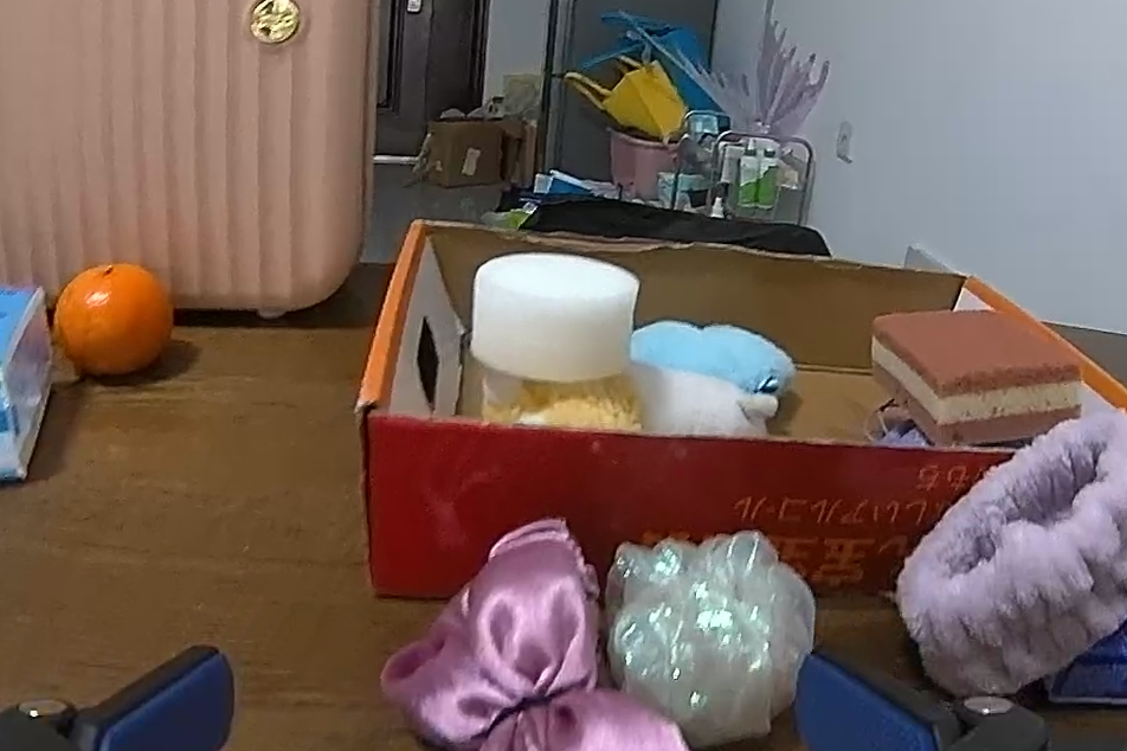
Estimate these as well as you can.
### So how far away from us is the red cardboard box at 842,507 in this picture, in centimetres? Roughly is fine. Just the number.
27

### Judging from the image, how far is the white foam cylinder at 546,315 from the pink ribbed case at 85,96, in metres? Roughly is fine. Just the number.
0.30

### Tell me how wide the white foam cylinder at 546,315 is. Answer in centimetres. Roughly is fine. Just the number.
6

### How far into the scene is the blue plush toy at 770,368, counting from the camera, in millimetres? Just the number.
409

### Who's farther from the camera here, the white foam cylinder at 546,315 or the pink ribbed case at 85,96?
pink ribbed case

